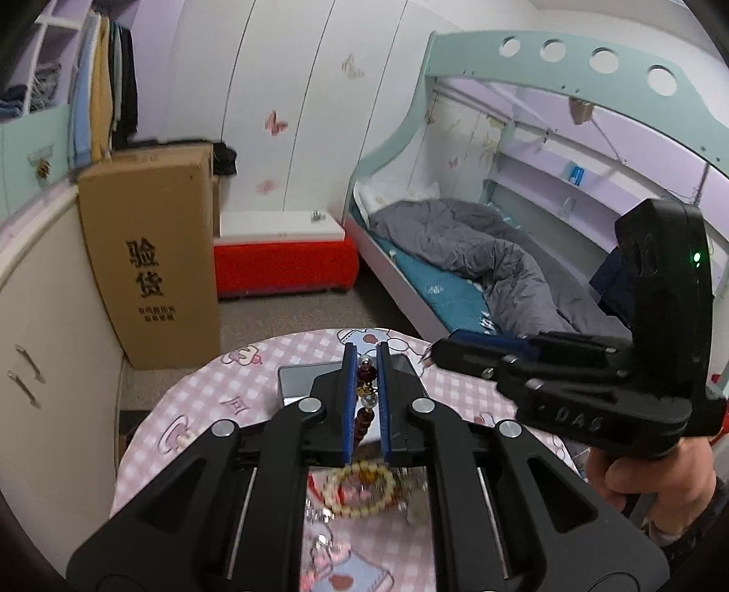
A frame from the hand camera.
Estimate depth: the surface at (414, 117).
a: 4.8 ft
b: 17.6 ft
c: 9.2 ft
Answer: a: 4.8 ft
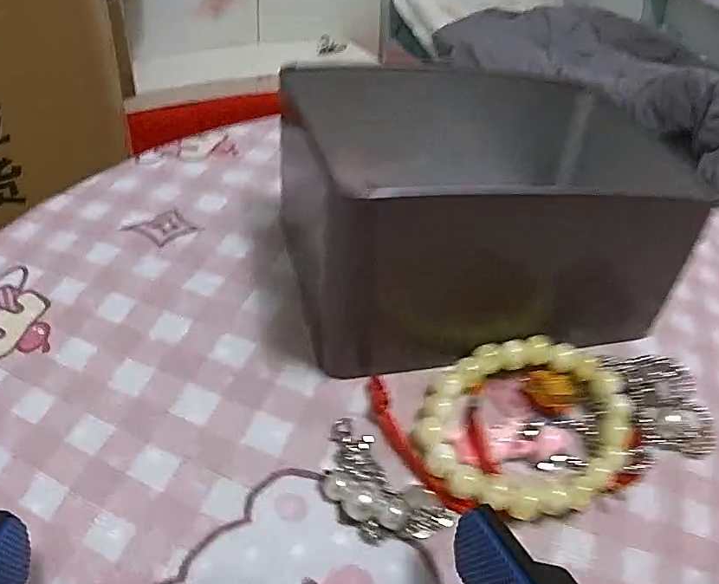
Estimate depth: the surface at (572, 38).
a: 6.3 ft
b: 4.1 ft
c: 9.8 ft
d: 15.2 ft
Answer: b: 4.1 ft
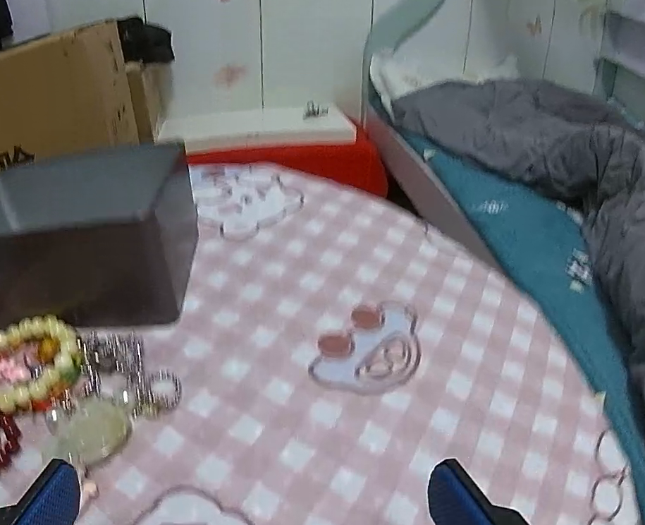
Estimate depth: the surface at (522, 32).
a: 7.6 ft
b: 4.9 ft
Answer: b: 4.9 ft
